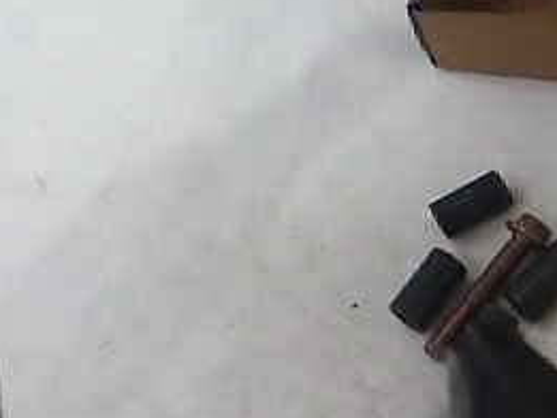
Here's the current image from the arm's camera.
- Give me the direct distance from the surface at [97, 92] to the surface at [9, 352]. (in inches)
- Straight line: 6.3 in.
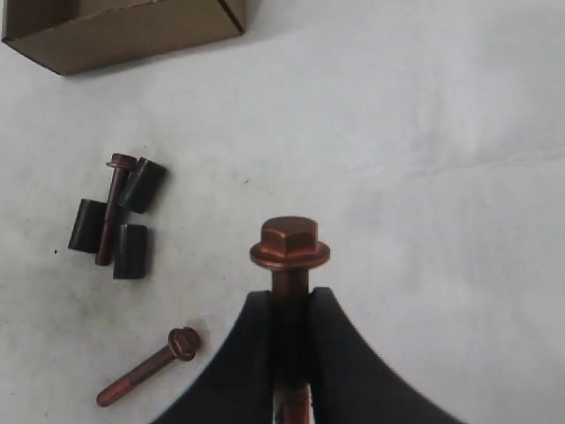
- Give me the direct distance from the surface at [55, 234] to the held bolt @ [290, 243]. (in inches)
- Straight line: 10.0 in.
